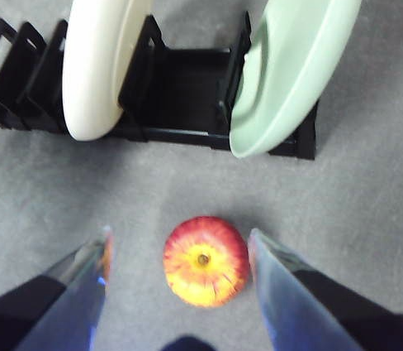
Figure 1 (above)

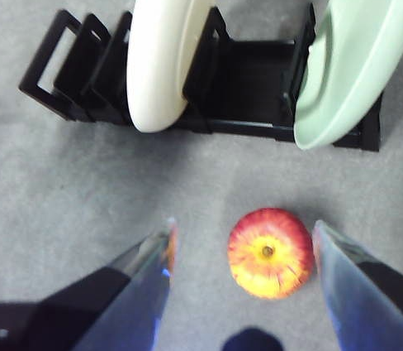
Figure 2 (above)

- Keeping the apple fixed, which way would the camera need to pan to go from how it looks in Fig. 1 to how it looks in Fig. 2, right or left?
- left
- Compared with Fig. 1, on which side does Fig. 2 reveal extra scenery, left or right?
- left
